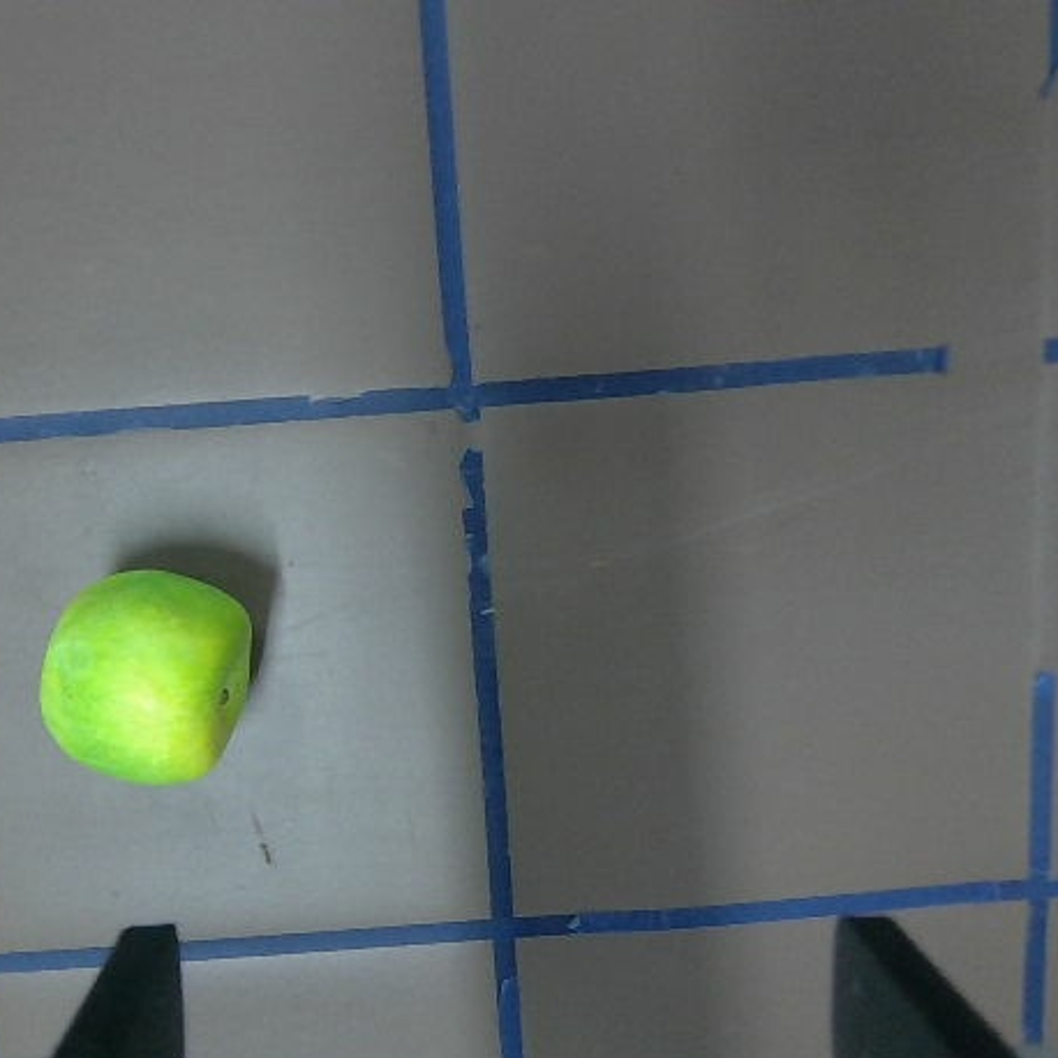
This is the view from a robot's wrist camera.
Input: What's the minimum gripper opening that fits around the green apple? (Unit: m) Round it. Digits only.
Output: 0.08
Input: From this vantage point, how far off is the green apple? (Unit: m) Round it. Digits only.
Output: 0.39
